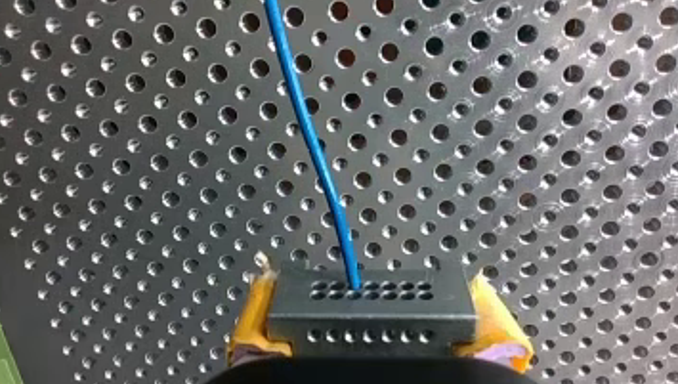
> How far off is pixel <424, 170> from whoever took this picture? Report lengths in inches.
It's 11.1 in away.
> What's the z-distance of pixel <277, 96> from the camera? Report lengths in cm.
Approximately 27.4 cm.
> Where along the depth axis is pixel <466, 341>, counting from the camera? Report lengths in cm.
Roughly 11.0 cm from the viewpoint.
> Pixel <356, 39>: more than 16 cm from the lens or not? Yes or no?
Yes
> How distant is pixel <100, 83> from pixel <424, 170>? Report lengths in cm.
Best guess: 16.2 cm.
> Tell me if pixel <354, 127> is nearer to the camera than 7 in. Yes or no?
No
